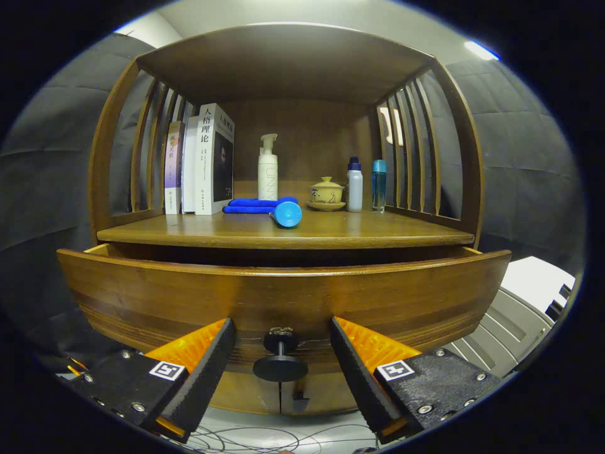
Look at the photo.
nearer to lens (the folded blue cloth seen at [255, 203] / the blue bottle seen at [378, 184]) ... The folded blue cloth
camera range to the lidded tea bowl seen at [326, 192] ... 42 centimeters
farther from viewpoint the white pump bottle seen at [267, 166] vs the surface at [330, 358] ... The white pump bottle seen at [267, 166]
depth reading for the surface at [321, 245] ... 19 centimeters
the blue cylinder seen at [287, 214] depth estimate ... 24 centimeters
